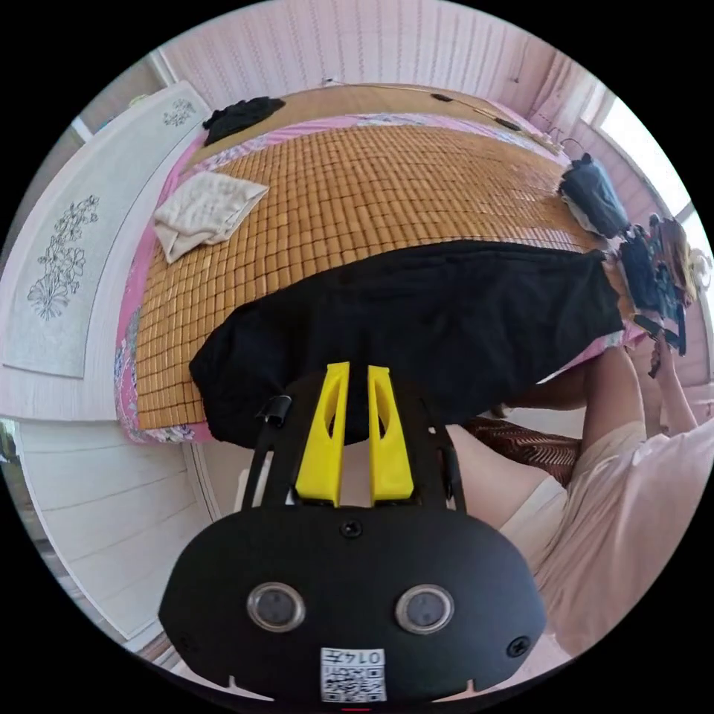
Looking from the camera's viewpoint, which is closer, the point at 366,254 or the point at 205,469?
the point at 366,254

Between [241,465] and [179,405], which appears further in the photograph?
[241,465]

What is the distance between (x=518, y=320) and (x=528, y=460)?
1.018ft

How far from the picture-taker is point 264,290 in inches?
15.91

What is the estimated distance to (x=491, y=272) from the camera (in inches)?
14.57

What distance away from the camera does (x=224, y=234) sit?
42.7 centimetres

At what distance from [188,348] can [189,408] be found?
140 mm

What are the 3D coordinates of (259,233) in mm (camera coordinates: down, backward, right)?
(-329, -433, -253)

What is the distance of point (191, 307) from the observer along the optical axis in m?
0.413

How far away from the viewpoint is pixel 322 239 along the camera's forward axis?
41.9 centimetres

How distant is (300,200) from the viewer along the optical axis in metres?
0.441

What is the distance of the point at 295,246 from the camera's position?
0.418m

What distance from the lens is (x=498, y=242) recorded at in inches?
15.38

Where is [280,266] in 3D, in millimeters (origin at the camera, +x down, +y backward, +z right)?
(-211, -410, -172)

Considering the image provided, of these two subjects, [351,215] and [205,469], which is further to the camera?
[205,469]

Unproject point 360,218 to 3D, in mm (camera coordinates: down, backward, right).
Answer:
(-344, -427, 2)

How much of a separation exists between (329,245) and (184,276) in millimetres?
415

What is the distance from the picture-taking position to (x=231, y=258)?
423mm

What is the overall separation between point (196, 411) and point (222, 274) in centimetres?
32.6

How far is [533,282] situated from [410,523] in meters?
0.571

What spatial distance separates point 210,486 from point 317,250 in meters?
1.354
